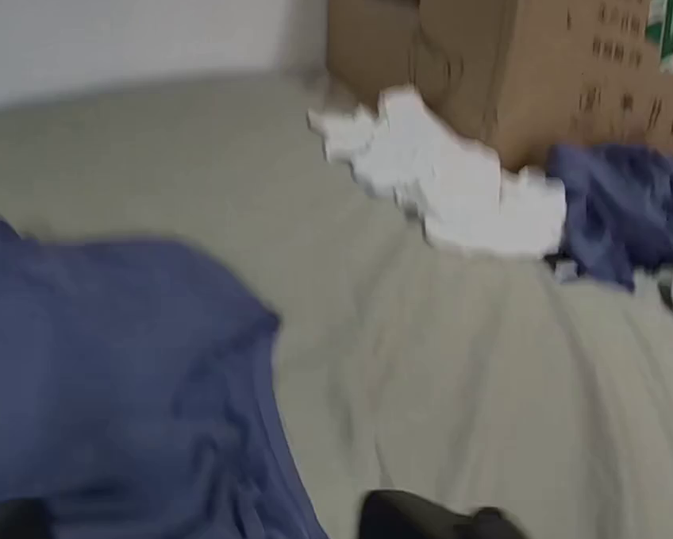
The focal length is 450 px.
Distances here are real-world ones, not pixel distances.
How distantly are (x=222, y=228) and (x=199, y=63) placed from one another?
0.66 m

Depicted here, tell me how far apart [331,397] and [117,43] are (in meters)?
0.88

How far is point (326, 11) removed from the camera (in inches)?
36.23

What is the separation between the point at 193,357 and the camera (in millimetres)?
290

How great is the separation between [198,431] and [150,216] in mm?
256

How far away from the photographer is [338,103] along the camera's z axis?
2.469ft

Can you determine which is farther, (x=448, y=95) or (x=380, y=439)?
(x=448, y=95)

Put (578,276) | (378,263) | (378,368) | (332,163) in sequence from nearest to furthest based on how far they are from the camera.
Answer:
(378,368), (378,263), (578,276), (332,163)

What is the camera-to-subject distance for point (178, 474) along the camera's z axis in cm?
22.3

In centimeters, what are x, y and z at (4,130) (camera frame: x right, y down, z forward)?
(-55.8, -25.9, 61.2)

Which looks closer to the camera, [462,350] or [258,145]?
[462,350]

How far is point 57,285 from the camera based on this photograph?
1.040 ft

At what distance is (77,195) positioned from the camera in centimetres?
44.7

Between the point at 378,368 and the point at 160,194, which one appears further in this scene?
the point at 160,194

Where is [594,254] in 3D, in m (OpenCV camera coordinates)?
(0.278, -0.019, 0.442)

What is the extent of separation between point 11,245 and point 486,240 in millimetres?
448

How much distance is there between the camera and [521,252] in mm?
439

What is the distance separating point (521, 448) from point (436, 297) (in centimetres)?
14.5

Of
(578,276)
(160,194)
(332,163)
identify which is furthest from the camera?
(332,163)

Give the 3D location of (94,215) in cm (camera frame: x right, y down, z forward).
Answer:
(-24.6, -6.0, 41.7)

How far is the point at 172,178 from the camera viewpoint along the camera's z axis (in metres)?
0.49

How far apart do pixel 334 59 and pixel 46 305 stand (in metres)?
0.82

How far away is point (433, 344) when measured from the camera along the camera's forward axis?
33.3 cm
